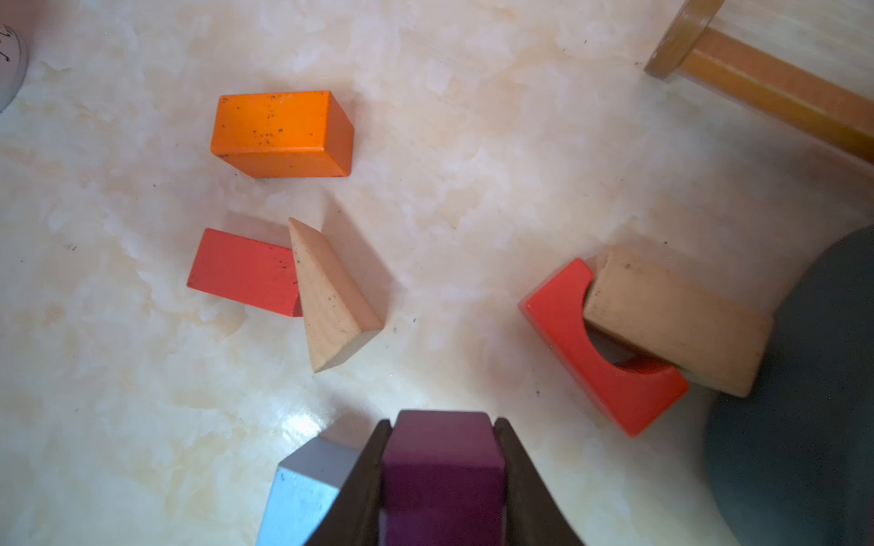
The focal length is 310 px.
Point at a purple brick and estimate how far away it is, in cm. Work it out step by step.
Pixel: (444, 469)
Edge pixels: (382, 478), (505, 478)
Apparent span = 505 − 382 = 123 px
Real span ≈ 2.8 cm
Depth = focal length × real span / apparent span = 310 × 2.8 / 123 = 7.1 cm
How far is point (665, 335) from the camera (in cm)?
11.2
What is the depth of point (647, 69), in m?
0.151
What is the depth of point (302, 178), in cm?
17.1
